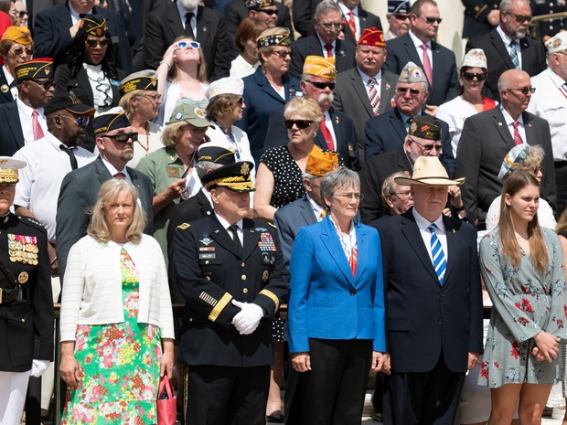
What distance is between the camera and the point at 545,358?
847cm

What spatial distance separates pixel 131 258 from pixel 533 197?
8.26ft

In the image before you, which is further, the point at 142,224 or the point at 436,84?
the point at 436,84

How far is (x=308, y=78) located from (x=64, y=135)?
218cm

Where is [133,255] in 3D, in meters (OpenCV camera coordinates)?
(-0.85, 0.24, 7.97)

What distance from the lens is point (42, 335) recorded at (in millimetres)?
7879

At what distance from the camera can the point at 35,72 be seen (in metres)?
9.84

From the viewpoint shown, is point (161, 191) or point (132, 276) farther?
point (161, 191)

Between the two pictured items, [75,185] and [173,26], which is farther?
[173,26]

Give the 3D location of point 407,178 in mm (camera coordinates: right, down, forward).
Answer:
(776, -212, 8726)

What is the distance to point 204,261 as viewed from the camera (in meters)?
8.16

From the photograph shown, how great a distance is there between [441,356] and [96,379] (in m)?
2.11

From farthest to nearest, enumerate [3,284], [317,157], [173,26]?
[173,26] > [317,157] > [3,284]

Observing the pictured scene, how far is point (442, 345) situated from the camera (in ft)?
27.7

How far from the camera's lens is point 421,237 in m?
8.65

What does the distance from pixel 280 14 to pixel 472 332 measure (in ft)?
17.4

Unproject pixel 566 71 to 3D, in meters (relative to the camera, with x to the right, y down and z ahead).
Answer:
(2.54, -1.26, 12.45)

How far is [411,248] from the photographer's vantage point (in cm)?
860

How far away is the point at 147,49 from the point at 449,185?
173 inches

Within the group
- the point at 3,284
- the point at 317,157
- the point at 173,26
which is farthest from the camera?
the point at 173,26

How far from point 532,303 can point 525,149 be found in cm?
192

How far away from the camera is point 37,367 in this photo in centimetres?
786

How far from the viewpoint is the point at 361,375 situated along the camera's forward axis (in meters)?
8.43
